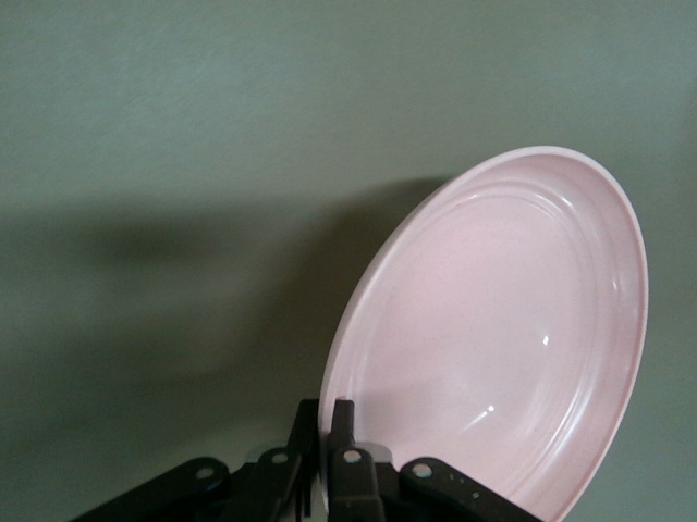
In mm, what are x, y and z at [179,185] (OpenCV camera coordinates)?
(-75, -35, 184)

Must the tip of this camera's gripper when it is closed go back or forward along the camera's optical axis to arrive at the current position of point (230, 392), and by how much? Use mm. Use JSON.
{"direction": "forward", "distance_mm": 50}

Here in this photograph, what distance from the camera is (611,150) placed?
0.28 metres

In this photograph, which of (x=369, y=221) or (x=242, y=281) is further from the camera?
(x=369, y=221)

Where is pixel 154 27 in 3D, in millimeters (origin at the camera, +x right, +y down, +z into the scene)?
(-79, -95, 167)

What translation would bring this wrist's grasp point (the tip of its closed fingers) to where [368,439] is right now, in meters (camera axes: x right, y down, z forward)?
(0.017, 0.007, 0.003)

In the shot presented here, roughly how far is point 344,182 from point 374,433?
119 millimetres

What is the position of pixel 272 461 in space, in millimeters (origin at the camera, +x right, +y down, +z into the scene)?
(-22, 54, 116)

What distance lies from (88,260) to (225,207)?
6.1 cm

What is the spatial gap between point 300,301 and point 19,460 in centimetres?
14.1

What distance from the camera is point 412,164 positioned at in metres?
0.23

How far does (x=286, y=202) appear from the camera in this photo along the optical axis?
20.4 cm

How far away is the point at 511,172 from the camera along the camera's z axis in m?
0.16

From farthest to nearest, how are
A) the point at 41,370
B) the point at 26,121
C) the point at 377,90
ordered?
the point at 377,90 → the point at 41,370 → the point at 26,121

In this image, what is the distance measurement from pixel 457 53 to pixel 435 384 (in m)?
0.17

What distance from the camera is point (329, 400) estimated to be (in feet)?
0.46

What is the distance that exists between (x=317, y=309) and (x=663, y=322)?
1.026 ft

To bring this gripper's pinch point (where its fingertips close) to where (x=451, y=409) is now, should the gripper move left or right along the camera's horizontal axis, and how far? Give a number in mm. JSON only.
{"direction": "right", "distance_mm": 54}

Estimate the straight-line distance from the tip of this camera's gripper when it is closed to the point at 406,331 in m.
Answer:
0.05

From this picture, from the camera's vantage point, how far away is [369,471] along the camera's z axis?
11.1 cm

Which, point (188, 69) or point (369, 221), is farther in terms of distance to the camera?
point (369, 221)

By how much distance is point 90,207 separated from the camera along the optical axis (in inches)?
6.79

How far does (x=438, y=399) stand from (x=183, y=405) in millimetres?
123

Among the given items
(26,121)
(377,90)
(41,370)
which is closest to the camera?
(26,121)

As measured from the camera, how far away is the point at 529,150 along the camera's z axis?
15.2 cm

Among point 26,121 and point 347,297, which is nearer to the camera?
point 26,121

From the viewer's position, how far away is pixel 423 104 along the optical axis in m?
0.22
